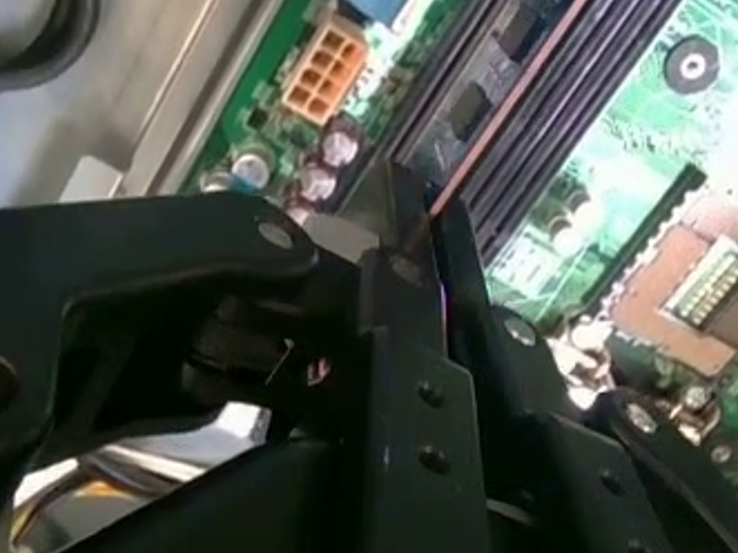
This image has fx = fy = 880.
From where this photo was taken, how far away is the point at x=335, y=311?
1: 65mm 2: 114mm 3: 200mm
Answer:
2: 114mm
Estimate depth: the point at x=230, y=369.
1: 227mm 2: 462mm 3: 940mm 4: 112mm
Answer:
4: 112mm
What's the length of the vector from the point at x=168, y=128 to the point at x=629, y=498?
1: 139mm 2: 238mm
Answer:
1: 139mm
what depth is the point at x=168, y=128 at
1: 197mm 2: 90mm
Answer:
1: 197mm
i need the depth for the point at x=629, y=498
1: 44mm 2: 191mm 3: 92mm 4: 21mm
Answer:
3: 92mm
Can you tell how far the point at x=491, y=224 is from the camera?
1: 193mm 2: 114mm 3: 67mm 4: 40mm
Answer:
1: 193mm
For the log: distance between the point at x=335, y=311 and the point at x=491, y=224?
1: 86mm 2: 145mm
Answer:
1: 86mm
